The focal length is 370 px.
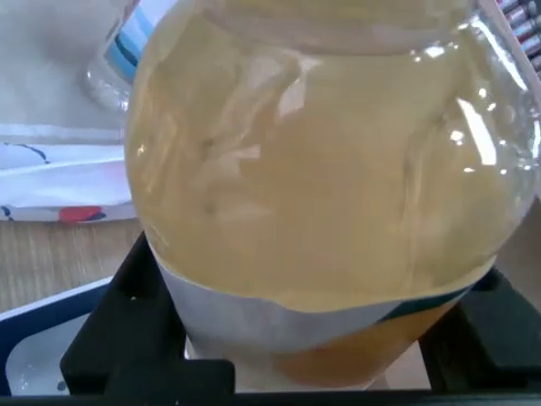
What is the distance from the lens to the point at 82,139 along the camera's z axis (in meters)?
0.284

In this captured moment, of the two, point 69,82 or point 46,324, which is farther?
point 69,82

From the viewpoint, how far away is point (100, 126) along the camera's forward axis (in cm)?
29.9

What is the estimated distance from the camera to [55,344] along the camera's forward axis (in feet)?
0.563

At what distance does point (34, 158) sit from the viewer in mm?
209

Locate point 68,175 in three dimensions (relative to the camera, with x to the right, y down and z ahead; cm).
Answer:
(-11.0, -1.5, 19.3)

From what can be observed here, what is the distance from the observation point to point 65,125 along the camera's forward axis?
27.8 cm

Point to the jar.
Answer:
(337,193)

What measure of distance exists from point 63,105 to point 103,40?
83 millimetres

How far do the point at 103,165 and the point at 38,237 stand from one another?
7.6cm

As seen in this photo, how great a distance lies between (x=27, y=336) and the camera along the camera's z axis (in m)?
0.164

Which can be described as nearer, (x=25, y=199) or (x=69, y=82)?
(x=25, y=199)

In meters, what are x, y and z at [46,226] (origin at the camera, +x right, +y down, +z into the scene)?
(-0.150, 0.016, 0.238)

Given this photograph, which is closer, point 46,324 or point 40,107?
point 46,324

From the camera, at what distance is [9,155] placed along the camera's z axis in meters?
0.202

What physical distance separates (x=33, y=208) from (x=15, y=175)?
1.20 inches

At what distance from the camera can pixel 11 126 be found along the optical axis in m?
0.249

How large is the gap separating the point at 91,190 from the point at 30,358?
0.294 ft
